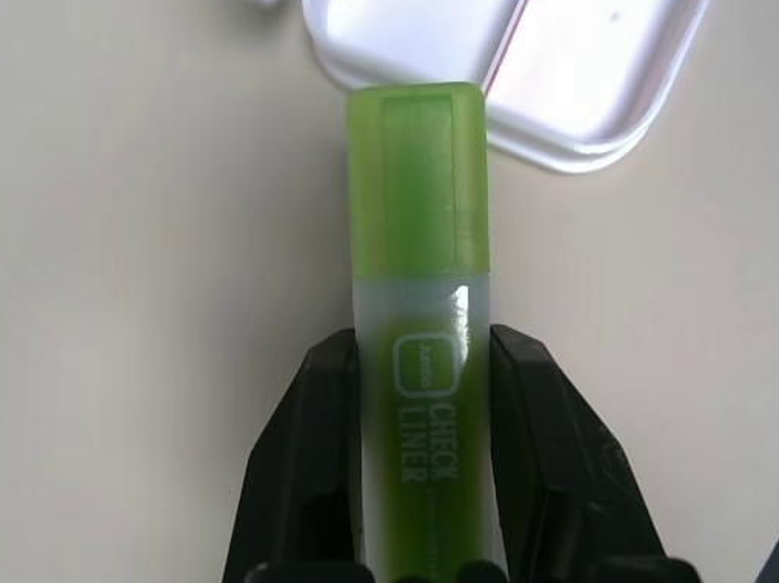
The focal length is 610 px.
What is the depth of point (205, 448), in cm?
15.3
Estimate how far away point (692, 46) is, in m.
0.14
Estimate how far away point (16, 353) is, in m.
0.16
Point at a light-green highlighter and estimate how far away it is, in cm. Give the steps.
Position in the image: (416, 139)
Edge pixels: (358, 339), (489, 335)
Size in pixels = sqrt((489 - 358)**2 + (339 - 335)**2) = 131 px
Physical size ~ 2.4 cm
Distance from the camera = focal length * physical size / size in pixels = 610 * 2.4 / 131 = 11.2 cm
